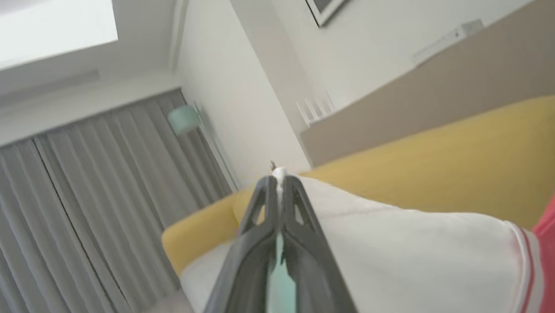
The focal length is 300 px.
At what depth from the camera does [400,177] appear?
87.6 centimetres

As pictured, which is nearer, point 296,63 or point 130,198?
point 296,63

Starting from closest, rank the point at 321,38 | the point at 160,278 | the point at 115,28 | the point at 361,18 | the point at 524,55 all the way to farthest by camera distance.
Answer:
the point at 524,55
the point at 361,18
the point at 321,38
the point at 115,28
the point at 160,278

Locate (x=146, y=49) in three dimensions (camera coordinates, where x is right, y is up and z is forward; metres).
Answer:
(-1.321, 1.075, 3.032)

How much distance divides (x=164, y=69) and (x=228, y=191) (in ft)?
5.332

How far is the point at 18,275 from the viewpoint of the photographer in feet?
8.773

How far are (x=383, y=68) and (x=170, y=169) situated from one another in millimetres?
2659

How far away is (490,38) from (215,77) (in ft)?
6.892

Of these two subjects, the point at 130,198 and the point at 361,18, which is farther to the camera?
the point at 130,198

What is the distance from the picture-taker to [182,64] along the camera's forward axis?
10.490ft

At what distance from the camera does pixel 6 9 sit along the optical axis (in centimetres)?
184.9

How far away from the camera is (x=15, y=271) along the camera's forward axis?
2670 mm

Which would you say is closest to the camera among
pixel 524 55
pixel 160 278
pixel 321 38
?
pixel 524 55

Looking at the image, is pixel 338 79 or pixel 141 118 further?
pixel 141 118

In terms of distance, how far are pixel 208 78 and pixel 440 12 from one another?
1.996m

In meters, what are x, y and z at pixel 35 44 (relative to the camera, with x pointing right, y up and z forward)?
(-1.822, 0.843, 2.221)

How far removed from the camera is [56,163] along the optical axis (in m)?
2.974

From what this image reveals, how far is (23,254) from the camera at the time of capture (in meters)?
2.719

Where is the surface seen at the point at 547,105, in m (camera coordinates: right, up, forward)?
(0.572, 0.108, 0.619)

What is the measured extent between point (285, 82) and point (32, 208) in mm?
2755

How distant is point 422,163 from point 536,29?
16.24 inches

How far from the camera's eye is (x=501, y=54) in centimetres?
78.7

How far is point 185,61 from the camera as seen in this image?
10.137ft
